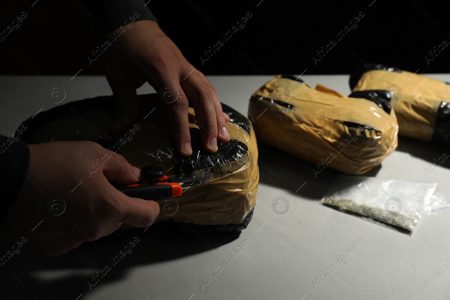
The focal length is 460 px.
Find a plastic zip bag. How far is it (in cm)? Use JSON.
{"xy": [381, 198], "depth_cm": 60.9}
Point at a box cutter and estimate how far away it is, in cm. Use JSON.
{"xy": [162, 184], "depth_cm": 47.3}
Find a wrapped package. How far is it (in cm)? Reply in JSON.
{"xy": [162, 151], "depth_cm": 50.1}
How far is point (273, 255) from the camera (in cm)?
54.0
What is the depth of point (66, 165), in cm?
40.0
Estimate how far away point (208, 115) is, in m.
0.521
